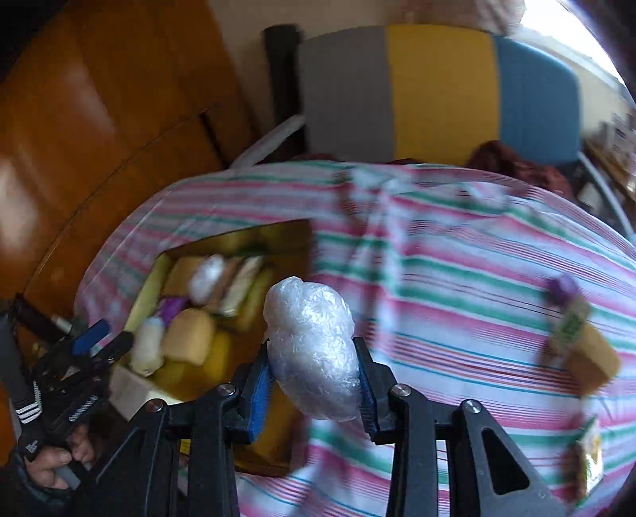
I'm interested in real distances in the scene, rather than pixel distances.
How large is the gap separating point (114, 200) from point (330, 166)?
0.833 meters

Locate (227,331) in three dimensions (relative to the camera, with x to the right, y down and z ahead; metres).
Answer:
(-0.106, 0.068, 0.289)

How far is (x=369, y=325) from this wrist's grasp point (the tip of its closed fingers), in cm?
12.5

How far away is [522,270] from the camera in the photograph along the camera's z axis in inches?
9.22

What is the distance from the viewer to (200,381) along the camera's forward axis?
0.255 m

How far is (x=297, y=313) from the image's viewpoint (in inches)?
4.13

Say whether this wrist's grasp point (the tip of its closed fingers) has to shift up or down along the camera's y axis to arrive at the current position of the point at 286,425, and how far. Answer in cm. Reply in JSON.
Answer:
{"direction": "down", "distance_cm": 10.6}

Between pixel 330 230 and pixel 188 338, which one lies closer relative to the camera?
pixel 188 338

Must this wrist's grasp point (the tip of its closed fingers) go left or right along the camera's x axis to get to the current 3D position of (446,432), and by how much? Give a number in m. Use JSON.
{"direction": "right", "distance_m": 0.043}

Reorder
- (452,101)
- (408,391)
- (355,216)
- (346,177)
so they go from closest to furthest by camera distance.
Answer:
1. (408,391)
2. (355,216)
3. (346,177)
4. (452,101)

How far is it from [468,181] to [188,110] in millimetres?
1159

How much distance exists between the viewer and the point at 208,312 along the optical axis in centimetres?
29.4

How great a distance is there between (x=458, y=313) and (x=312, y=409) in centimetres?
20.8

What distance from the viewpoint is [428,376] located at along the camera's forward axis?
200 mm

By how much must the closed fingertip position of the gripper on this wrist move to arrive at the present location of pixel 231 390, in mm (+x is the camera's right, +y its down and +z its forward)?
(-28, 2, -56)

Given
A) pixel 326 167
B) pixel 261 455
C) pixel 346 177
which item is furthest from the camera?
pixel 326 167

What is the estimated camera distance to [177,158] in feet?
2.906

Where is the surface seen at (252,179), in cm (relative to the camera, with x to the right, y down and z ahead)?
(-13.5, -22.1, 50.8)

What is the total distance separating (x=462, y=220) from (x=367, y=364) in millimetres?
308

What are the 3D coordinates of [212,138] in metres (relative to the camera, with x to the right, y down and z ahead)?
(-0.506, -0.706, 1.019)

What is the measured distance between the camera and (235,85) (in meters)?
1.009

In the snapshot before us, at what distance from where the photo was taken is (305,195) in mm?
423

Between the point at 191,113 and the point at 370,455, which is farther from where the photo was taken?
the point at 191,113

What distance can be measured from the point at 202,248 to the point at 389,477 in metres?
0.380

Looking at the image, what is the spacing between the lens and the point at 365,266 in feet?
0.942

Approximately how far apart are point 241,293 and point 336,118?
32.63 inches

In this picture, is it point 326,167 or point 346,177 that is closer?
point 346,177
